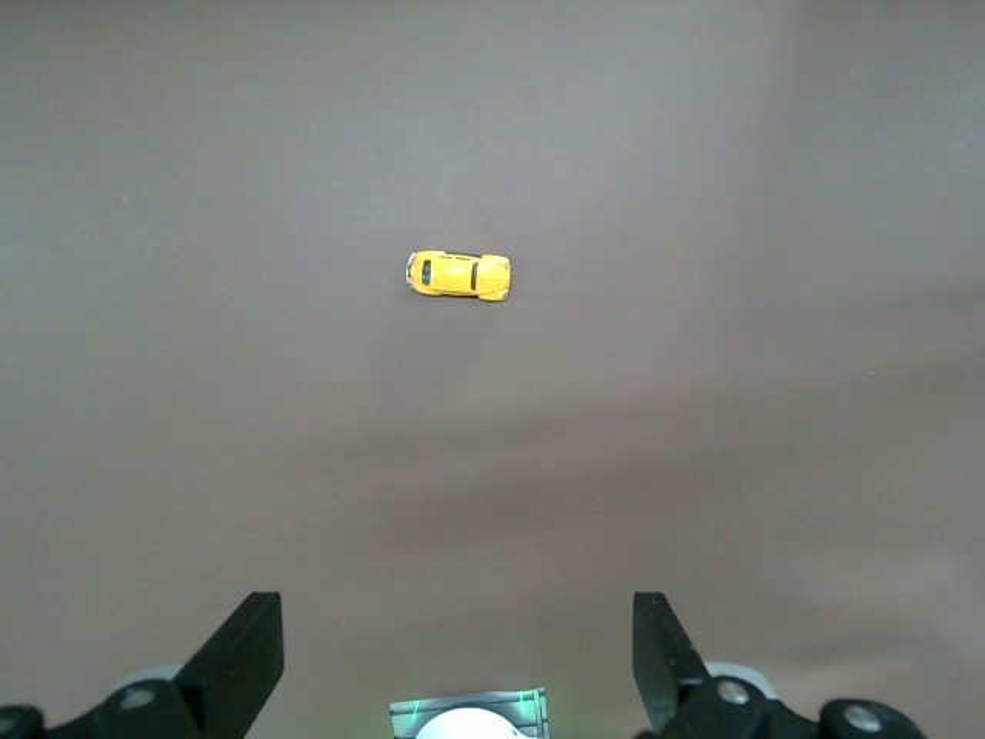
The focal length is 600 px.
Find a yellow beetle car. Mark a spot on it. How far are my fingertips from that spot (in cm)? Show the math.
Where the fingertips would meet: pixel (459, 601), depth ~ 16.4 cm
Yellow beetle car: pixel (436, 273), depth ~ 62.3 cm
Forward = object depth - fingertip depth = 62.3 - 16.4 = 45.9 cm
Right of the fingertips ~ -5.3 cm
Down from the fingertips ~ -17.0 cm
Total distance = sqrt(forward**2 + right**2 + down**2) = sqrt(45.9**2 + (-5.3)**2 + (-17.0)**2) = 49.2 cm
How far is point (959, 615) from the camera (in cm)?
73.9
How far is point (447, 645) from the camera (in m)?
0.729
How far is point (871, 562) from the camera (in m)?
0.722
